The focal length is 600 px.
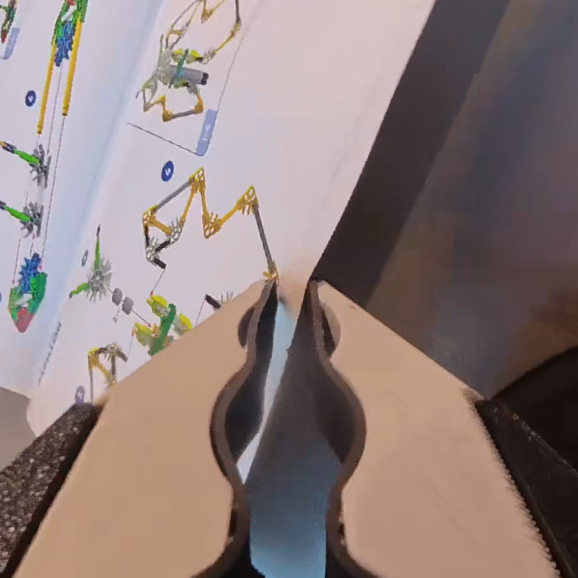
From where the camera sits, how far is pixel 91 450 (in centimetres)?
8.6

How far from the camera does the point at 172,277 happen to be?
0.695 ft

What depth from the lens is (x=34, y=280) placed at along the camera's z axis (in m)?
0.265

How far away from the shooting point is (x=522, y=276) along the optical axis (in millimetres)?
154

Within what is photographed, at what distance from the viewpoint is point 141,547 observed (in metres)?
0.070
